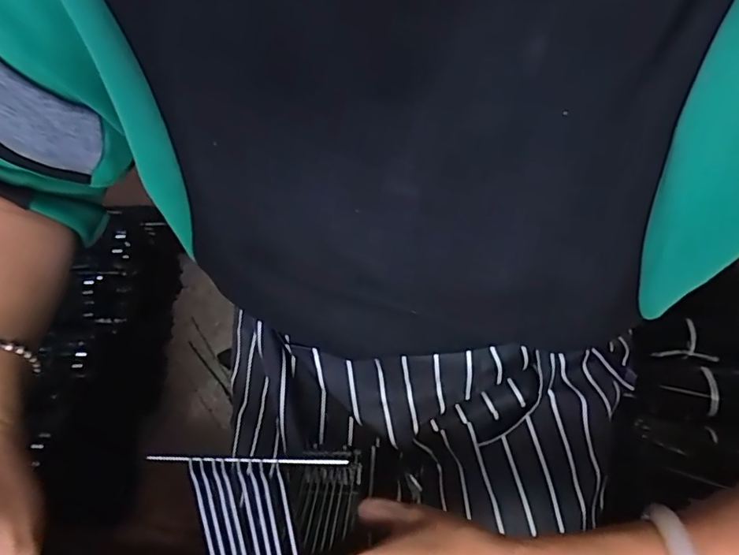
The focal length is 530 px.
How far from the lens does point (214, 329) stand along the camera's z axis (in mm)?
1183

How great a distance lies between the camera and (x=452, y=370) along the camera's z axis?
16.14 inches

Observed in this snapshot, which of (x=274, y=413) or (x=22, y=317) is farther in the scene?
(x=274, y=413)

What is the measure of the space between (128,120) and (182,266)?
998 millimetres

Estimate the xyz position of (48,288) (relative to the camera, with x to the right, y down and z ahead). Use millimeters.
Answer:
(-207, 7, 345)

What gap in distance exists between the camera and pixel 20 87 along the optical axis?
11.17 inches

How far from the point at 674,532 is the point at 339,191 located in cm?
21.6

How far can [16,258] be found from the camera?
33.1 cm

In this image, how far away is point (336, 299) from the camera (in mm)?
343

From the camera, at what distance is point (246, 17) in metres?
0.242

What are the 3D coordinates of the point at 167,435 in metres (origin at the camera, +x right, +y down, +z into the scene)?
(-0.416, 0.325, 1.099)

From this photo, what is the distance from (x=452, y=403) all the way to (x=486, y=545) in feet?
0.649

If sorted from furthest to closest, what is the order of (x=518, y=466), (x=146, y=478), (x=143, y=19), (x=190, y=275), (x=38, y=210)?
(x=190, y=275) > (x=146, y=478) > (x=518, y=466) > (x=38, y=210) > (x=143, y=19)

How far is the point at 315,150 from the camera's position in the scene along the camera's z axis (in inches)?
10.50

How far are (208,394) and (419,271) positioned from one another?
93.1 centimetres

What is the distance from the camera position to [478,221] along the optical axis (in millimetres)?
261

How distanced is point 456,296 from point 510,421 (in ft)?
0.631

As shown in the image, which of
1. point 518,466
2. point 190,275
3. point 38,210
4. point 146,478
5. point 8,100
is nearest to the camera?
point 8,100

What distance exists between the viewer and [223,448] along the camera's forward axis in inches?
43.44

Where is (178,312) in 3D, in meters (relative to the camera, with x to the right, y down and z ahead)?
(-0.433, 0.080, 1.210)

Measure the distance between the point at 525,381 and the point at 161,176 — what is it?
1.033ft

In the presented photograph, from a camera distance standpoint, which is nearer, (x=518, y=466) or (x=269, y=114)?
(x=269, y=114)

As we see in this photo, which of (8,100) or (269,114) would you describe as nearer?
(269,114)
